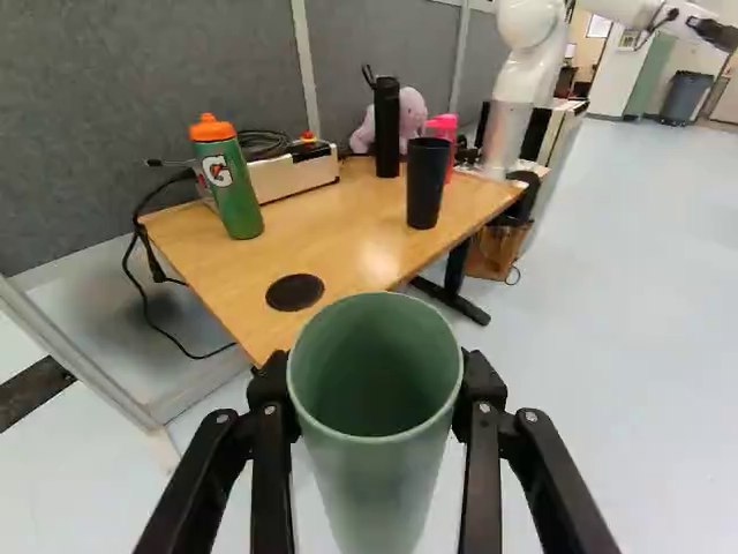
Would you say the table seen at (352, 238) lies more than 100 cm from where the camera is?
no

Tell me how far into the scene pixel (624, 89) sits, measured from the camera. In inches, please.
197.3 in

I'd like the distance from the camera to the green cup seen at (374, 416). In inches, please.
7.7 in

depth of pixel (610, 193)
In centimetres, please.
257.0 cm

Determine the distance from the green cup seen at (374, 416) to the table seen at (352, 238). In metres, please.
0.427 m

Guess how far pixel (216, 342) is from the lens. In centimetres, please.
99.1 cm

